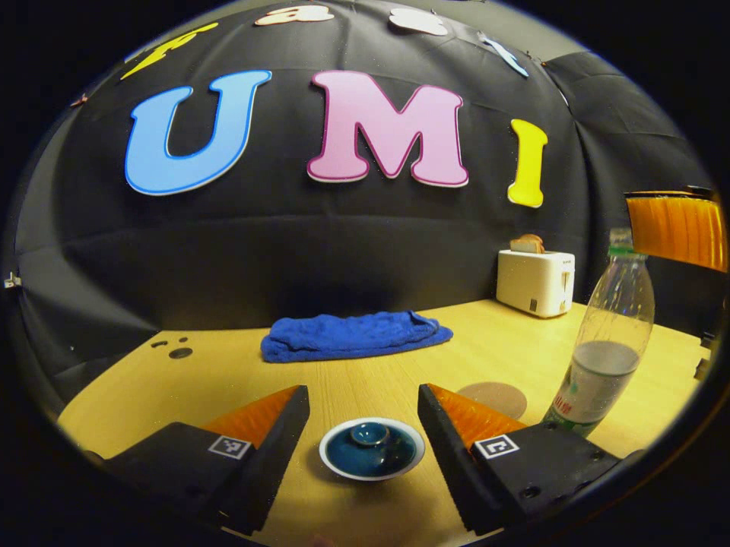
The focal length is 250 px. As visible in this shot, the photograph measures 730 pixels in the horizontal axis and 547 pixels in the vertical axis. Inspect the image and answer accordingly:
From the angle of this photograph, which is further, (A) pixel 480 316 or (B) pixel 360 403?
(A) pixel 480 316

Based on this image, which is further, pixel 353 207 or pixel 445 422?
pixel 353 207

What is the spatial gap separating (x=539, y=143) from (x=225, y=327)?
1033 millimetres

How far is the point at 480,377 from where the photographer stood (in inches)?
11.98

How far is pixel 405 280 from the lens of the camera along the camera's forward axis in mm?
567

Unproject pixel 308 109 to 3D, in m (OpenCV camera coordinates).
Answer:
(-0.108, -0.370, 0.370)

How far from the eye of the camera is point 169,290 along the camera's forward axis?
1.388 feet

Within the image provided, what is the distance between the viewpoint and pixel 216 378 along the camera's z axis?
1.028 feet

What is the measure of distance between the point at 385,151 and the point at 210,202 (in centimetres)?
36.8

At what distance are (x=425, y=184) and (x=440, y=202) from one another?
6.0 centimetres

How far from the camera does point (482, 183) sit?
51.1 centimetres

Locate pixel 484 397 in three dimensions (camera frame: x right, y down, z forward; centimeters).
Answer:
(15.6, 18.0, 24.8)

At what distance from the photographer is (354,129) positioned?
409 millimetres

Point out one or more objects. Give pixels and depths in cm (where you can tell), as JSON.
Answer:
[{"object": "table", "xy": [234, 380], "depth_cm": 31.8}, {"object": "round coaster", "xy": [496, 398], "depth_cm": 23.9}, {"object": "small round knob", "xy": [370, 433], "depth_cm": 15.4}, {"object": "white toaster", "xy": [536, 281], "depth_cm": 48.0}, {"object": "bottle", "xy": [607, 341]}, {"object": "folded blue cloth", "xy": [357, 334], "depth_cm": 47.5}]

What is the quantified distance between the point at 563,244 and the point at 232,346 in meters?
1.005

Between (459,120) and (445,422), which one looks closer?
(445,422)

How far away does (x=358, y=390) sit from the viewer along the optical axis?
31.1cm

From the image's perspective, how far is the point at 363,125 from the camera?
16.10 inches
